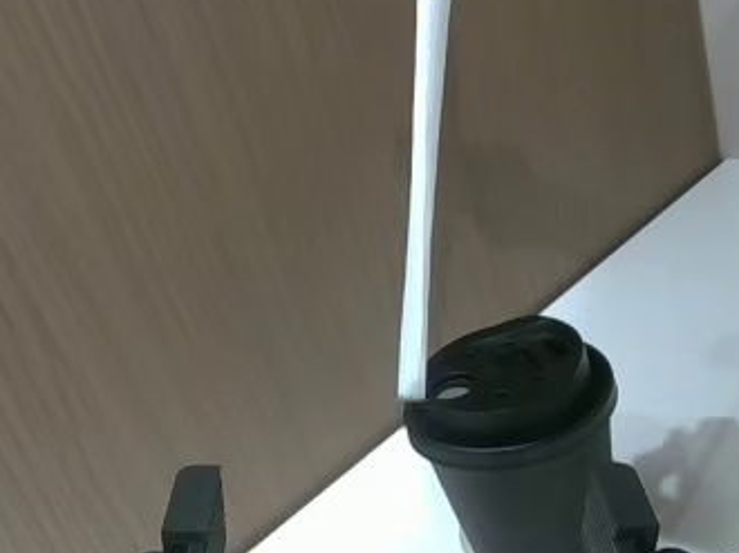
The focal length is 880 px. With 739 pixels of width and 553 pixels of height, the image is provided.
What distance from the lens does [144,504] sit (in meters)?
0.436

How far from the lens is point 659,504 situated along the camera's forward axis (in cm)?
41.5

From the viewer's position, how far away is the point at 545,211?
0.619 metres

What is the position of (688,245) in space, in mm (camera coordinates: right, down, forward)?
(234, -23, 645)

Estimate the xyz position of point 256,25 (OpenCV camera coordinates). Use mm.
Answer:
(-56, -125, 446)

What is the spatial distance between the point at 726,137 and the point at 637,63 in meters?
0.140

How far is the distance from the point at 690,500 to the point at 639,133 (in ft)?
1.150

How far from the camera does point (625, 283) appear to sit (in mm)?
620

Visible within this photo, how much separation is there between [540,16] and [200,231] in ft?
0.948

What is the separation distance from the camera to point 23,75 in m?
0.374

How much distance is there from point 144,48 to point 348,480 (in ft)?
0.855

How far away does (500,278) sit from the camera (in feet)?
1.955

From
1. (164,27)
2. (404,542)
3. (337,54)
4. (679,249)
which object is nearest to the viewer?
(164,27)

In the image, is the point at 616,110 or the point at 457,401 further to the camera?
the point at 616,110

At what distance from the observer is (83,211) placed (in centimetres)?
39.9

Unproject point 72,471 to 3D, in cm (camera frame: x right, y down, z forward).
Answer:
(-13.9, 9.1, 40.9)

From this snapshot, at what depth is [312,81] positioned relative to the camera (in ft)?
1.554

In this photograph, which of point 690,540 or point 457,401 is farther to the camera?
point 690,540

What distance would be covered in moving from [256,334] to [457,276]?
6.16 inches

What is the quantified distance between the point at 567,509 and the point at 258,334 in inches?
7.62

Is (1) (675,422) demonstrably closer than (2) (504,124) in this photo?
Yes

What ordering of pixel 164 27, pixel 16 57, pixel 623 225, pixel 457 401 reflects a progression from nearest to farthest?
pixel 457 401 < pixel 16 57 < pixel 164 27 < pixel 623 225

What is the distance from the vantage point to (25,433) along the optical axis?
39.2 cm
